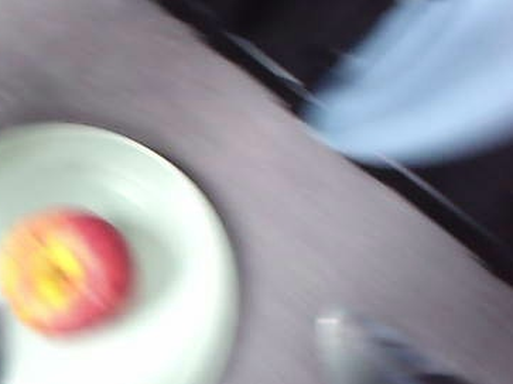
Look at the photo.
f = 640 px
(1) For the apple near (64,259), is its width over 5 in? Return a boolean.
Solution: false
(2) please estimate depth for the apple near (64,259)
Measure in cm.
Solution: 32.9 cm
